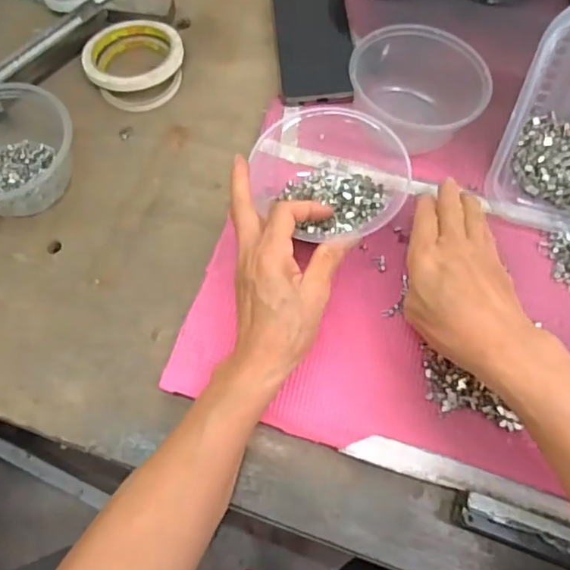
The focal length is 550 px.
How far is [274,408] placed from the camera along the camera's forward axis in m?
0.405

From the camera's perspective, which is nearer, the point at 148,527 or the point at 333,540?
the point at 148,527

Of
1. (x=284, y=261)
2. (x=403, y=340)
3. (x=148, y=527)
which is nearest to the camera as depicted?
(x=148, y=527)

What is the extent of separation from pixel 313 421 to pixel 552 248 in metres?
0.241

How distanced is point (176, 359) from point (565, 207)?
33.8cm

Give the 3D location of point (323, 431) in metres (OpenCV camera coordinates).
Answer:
(0.027, 0.105, 0.404)

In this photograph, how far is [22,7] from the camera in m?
0.560

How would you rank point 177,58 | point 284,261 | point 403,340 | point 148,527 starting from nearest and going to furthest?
point 148,527 < point 284,261 < point 403,340 < point 177,58

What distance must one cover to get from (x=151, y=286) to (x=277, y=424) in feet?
0.496

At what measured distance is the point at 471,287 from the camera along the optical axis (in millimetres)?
360

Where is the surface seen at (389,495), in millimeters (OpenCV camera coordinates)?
(73, 147, 401)

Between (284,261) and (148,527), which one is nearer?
(148,527)

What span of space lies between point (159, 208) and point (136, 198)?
0.023m

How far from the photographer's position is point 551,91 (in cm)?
46.1

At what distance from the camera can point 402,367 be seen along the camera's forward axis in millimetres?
420

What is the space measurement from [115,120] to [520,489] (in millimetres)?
454

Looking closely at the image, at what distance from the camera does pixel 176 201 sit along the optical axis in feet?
1.579

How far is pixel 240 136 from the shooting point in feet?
1.654

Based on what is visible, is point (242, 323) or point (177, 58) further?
point (177, 58)

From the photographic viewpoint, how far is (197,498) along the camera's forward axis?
346mm

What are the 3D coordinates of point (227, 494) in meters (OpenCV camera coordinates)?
(-0.039, 0.138, 0.371)

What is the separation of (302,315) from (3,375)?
237mm

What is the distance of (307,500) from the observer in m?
0.399
